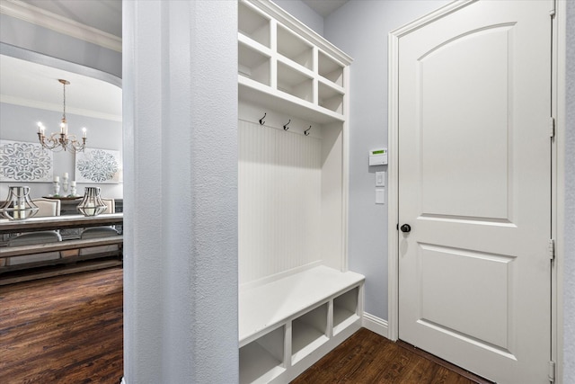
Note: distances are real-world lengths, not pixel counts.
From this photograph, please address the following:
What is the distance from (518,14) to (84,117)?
6677 millimetres

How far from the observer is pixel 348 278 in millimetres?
2113

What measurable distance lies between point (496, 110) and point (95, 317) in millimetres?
3420

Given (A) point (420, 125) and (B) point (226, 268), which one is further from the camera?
(A) point (420, 125)

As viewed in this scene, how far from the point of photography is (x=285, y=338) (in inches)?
62.0

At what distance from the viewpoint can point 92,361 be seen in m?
1.80

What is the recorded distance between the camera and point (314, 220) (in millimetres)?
2385

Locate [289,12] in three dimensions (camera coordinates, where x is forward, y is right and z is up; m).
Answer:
(2.15, 0.02, 1.44)

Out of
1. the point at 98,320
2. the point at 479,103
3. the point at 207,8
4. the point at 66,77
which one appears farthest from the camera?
the point at 66,77

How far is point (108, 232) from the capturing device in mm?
4035

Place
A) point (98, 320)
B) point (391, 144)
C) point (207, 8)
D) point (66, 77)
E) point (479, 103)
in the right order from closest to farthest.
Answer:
point (207, 8)
point (479, 103)
point (391, 144)
point (98, 320)
point (66, 77)

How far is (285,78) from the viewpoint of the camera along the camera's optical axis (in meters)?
2.03

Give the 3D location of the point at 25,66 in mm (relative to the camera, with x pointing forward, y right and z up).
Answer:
(3609, -3530, 1683)

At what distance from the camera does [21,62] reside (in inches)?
138

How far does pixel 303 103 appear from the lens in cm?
188

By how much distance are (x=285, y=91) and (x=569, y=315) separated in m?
2.03

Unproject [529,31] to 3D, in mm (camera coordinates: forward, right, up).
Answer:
(1434, 1296, 856)

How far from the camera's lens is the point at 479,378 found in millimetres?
1605

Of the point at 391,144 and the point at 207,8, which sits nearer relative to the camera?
the point at 207,8

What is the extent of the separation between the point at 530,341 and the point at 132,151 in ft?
7.40

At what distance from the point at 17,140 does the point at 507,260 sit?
23.2ft

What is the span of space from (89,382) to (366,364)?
1.71m
